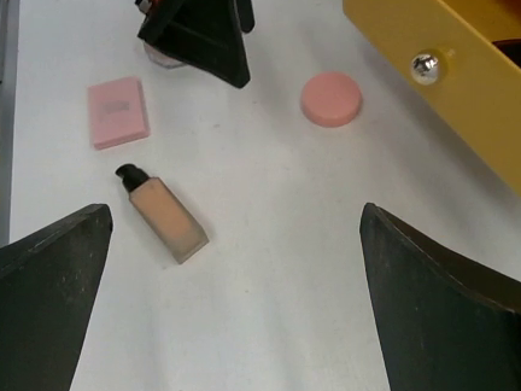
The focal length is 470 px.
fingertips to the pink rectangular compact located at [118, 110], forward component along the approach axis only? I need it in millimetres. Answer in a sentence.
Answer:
Moving straight along its axis, the tool tip reaches the level of the pink rectangular compact located at [118, 110] after 255 millimetres.
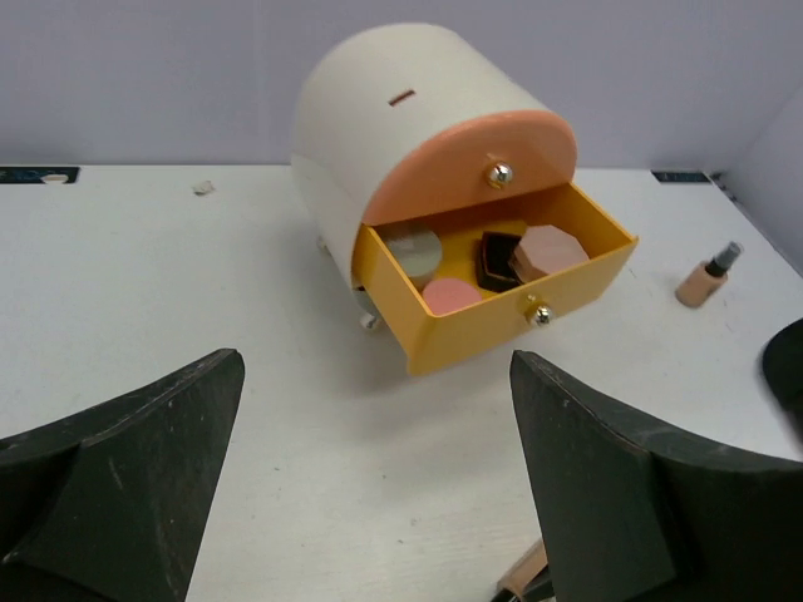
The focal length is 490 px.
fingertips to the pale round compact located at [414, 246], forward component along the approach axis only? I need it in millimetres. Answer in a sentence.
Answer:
Moving straight along its axis, the tool tip reaches the level of the pale round compact located at [414, 246] after 241 millimetres.
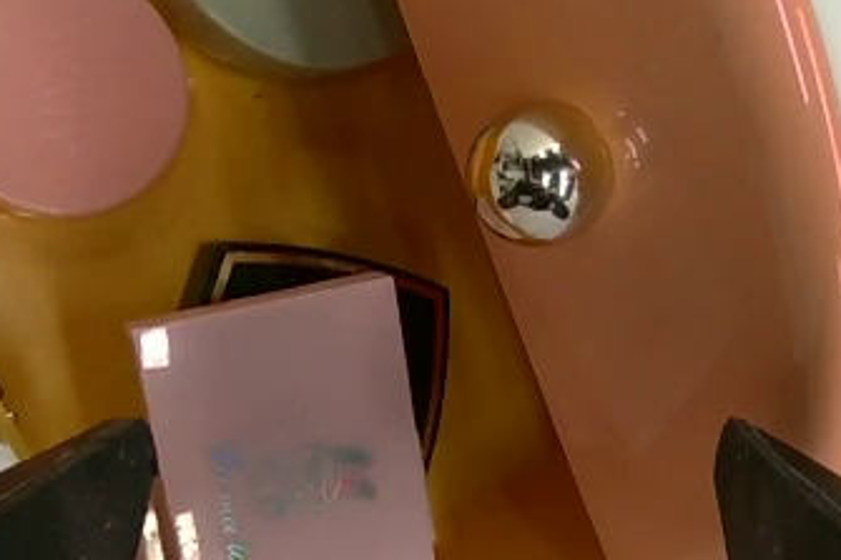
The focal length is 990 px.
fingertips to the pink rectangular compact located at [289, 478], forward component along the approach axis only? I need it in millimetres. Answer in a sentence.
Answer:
Moving straight along its axis, the tool tip reaches the level of the pink rectangular compact located at [289, 478] after 22 millimetres.
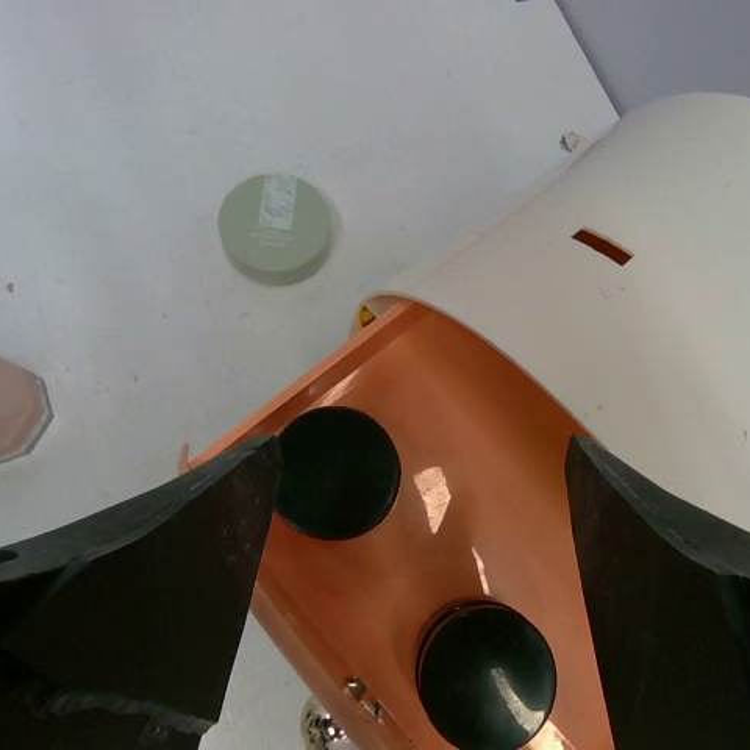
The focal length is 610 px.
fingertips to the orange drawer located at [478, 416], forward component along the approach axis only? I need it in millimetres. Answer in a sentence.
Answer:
Moving straight along its axis, the tool tip reaches the level of the orange drawer located at [478, 416] after 66 millimetres.
